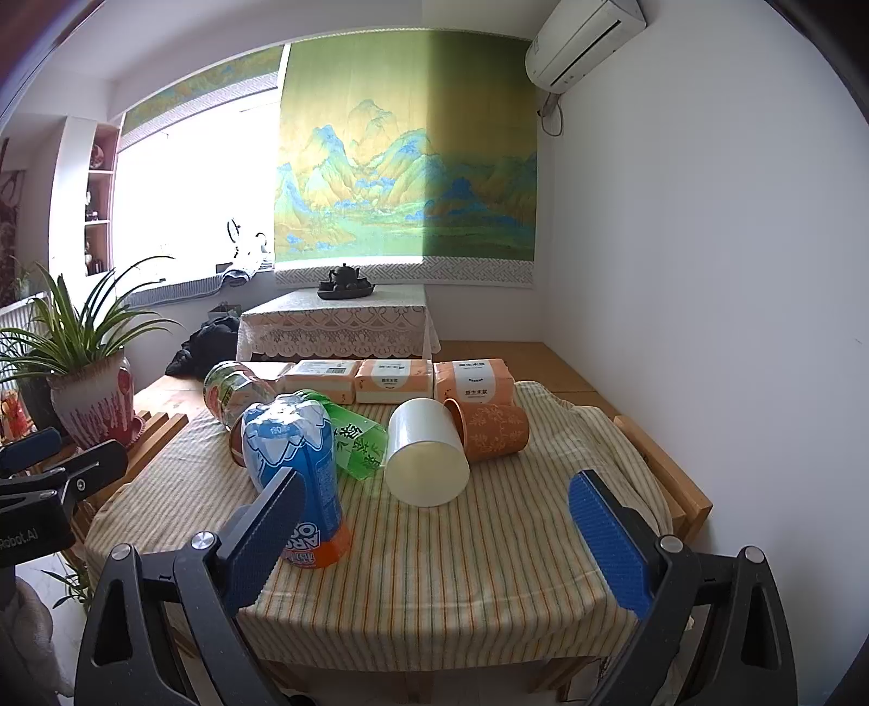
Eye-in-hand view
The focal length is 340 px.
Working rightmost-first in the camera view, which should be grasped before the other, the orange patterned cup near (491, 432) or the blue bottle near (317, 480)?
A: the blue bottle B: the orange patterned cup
B
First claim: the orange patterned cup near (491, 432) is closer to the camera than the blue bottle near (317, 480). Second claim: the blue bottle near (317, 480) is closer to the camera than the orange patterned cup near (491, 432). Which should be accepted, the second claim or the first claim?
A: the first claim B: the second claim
B
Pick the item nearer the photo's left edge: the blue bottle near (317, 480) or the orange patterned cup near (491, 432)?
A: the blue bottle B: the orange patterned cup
A
